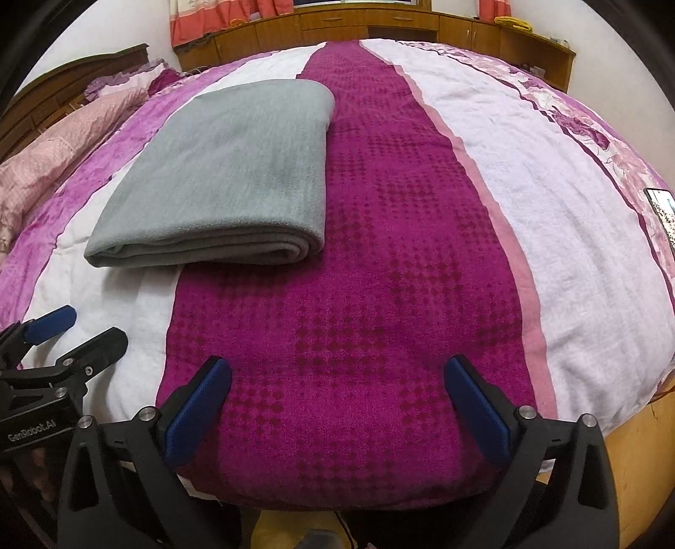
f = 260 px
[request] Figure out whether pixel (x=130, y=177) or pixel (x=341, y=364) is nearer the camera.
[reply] pixel (x=341, y=364)
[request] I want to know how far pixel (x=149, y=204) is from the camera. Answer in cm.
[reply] 10.7
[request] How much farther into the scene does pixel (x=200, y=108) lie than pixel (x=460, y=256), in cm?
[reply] 4.5
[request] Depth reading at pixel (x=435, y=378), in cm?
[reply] 9.1
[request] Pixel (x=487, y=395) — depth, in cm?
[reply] 6.9
